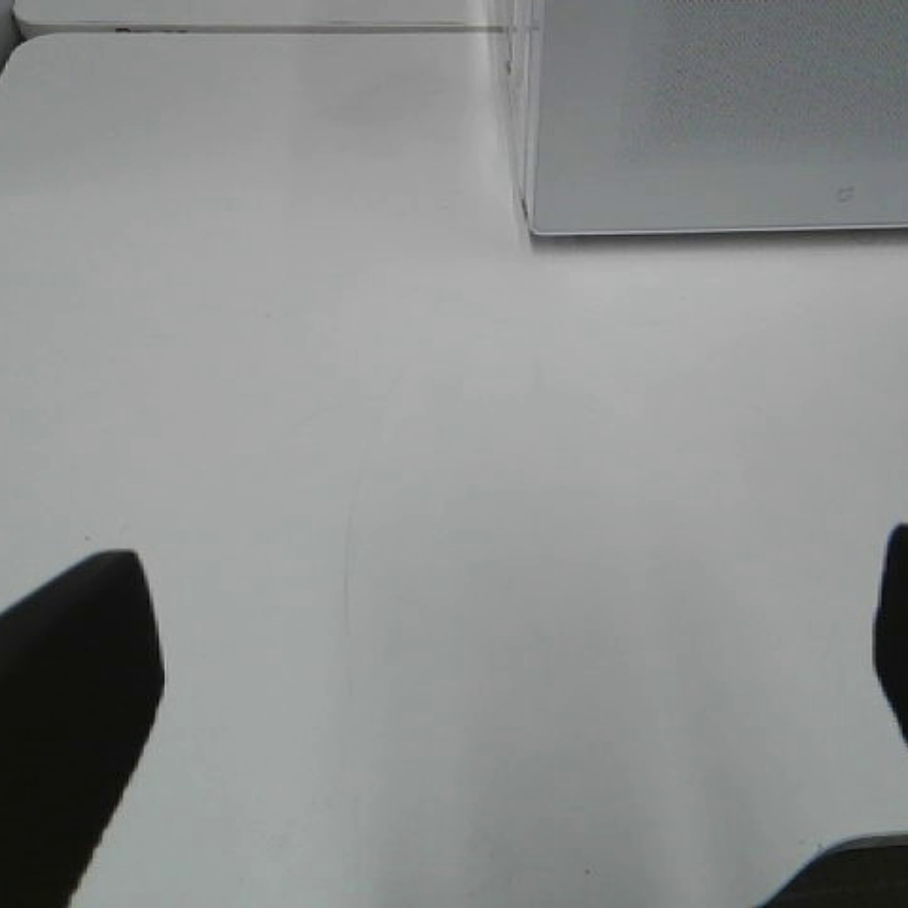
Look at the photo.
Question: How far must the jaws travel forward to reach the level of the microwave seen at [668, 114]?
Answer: 38.8 cm.

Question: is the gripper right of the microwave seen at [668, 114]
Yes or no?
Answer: No.

